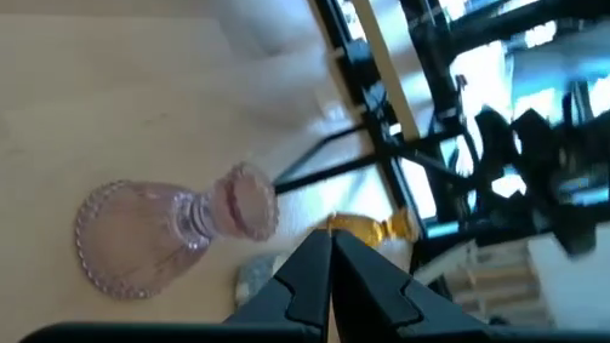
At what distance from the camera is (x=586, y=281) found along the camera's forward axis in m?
2.518

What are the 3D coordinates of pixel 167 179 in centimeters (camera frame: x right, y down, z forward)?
(-9.3, 0.6, 26.3)

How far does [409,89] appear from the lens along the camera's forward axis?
33.4cm

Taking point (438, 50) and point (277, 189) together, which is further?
point (438, 50)

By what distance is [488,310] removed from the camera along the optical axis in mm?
2870

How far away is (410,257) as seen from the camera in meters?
0.749

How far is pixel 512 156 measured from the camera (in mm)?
426

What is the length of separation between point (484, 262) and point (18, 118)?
309.2 cm

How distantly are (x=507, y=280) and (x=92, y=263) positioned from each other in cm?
309.2

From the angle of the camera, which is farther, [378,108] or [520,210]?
[378,108]

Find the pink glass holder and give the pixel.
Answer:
[161,234]

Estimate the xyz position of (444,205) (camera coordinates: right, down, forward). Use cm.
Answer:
(35.1, 8.6, 100.3)

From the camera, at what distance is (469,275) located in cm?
290.8

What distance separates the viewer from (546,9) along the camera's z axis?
0.593 metres

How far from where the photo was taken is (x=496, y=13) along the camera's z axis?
2.052 ft

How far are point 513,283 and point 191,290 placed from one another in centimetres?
302.2

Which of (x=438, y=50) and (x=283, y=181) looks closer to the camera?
(x=283, y=181)

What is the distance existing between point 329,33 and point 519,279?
2.689 m
